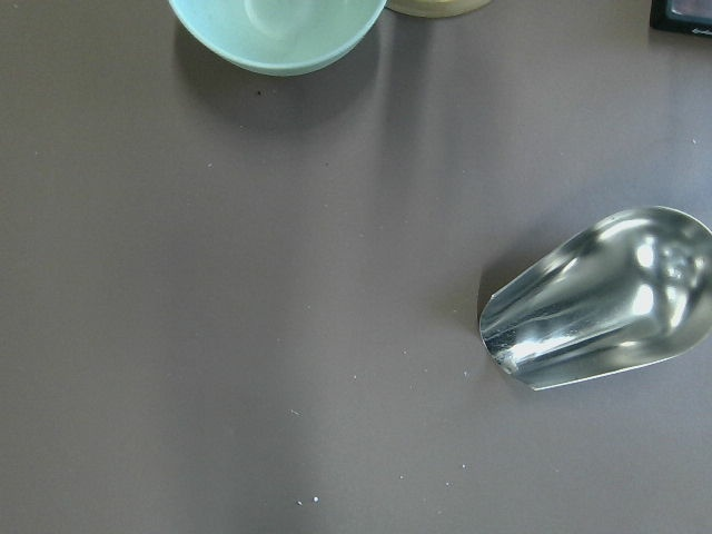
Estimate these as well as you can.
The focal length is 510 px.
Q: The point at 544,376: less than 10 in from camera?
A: No
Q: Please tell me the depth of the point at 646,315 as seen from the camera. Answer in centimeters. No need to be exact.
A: It's roughly 33 cm from the lens.
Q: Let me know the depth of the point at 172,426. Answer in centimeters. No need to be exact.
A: Its depth is about 35 cm.
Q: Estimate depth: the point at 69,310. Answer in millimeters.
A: I'd estimate 342 mm.
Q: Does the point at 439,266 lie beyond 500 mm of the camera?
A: No
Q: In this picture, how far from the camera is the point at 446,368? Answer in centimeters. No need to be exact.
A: 35 cm from the camera.
